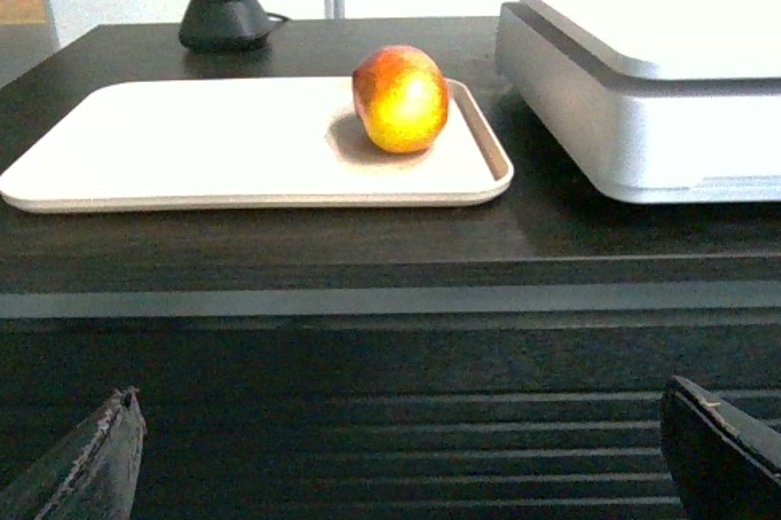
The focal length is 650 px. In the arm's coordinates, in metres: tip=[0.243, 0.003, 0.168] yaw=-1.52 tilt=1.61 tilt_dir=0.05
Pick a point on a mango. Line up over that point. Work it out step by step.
Mango: at (401, 100)
Where the gripper would land: below the image
Gap right in the image ≈ 0.030 m
Gap up in the image ≈ 0.327 m
Image right, in the arm's axes = (cos(yaw), sin(yaw)) = (cos(-1.52), sin(-1.52)) = (0.051, -0.999)
Image up, in the arm's axes = (-sin(yaw), cos(yaw)) = (0.999, 0.051)
Move = gap right * image right + gap up * image up = 0.030 * (0.051, -0.999) + 0.327 * (0.999, 0.051) = (0.328, -0.013) m
New position = tip + move = (0.243, 0.003) + (0.328, -0.013) = (0.571, -0.010) m
Length of the move = sqrt(0.328^2 + (-0.013)^2) = 0.328 m
Lined up before moving (within 0.02 m)? 0.328 >= 0.02, so no
